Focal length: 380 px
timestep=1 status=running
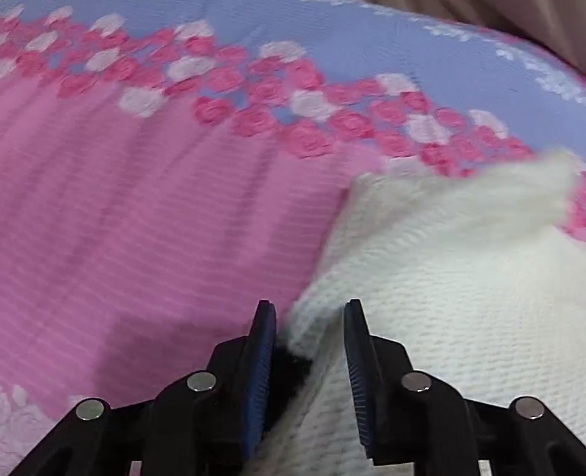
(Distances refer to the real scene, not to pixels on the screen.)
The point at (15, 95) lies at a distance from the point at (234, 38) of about 20 centimetres.
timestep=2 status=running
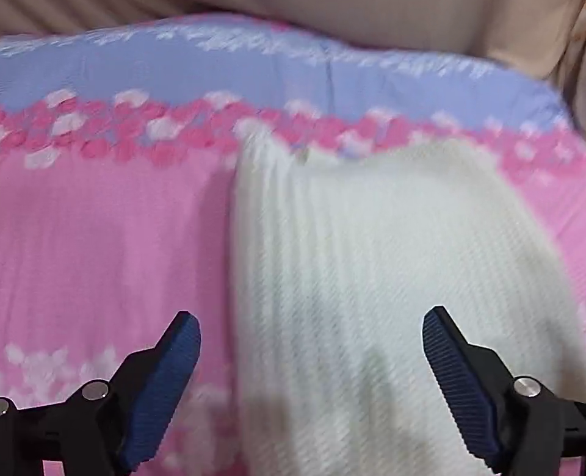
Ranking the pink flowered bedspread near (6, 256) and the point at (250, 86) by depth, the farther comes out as the point at (250, 86).
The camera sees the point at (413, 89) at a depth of 48 centimetres.
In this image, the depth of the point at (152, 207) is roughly 28 centimetres.
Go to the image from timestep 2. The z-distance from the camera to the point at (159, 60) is 43 centimetres.
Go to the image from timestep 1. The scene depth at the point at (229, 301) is 17 centimetres.
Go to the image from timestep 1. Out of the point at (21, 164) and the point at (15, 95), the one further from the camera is the point at (15, 95).
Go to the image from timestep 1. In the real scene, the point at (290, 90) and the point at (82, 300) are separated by 20 centimetres, point to point.
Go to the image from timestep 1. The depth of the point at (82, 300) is 15 centimetres.
